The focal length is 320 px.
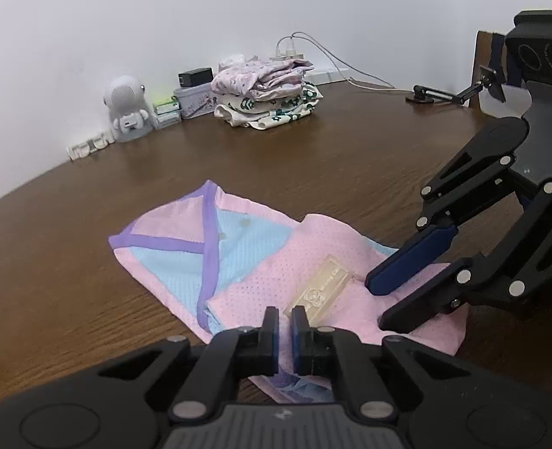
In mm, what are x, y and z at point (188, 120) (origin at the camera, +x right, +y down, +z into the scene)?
(-179, -214, 609)

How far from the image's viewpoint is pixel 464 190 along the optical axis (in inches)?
6.22

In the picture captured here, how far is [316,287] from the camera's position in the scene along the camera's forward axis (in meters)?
0.17

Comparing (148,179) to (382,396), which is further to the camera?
(148,179)

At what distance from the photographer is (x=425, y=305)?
0.459 feet

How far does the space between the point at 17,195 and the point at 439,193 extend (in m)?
0.68

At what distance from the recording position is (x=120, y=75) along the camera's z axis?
0.56 metres

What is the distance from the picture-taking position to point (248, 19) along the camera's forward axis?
636 millimetres

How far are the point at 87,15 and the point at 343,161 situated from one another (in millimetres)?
599

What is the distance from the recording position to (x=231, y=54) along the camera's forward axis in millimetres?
663

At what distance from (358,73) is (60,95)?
779mm

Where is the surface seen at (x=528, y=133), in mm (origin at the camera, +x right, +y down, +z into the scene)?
(149, -56, 138)

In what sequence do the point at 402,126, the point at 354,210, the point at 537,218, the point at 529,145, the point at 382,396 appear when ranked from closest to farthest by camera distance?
the point at 382,396, the point at 537,218, the point at 529,145, the point at 354,210, the point at 402,126

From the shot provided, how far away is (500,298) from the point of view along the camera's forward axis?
0.11 meters

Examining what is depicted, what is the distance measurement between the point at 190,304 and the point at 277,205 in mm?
132

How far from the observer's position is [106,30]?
1.640ft

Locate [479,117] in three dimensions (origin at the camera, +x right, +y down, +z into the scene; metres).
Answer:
(0.373, -0.202, 0.473)

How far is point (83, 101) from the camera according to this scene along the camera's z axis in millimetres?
548

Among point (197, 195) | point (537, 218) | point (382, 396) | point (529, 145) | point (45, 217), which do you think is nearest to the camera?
point (382, 396)

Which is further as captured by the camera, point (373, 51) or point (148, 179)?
point (373, 51)

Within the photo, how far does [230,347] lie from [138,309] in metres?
0.14

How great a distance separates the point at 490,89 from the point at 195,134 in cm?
62.2
